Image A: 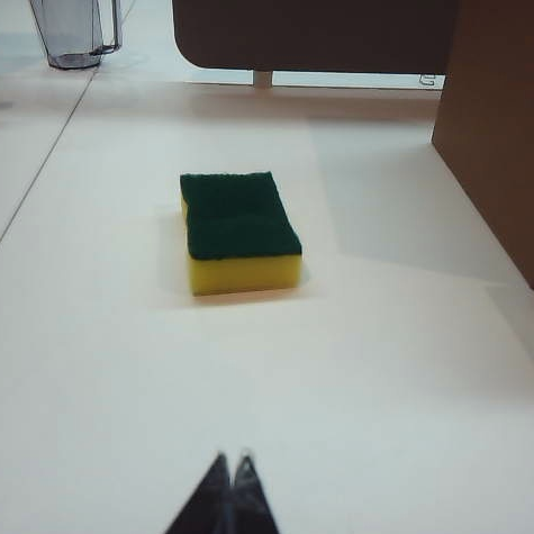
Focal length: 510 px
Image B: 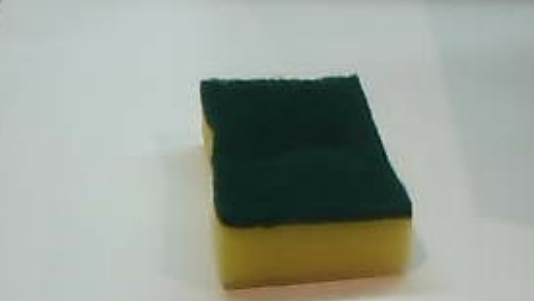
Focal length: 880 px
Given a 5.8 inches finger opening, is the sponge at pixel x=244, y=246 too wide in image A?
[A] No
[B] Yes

A

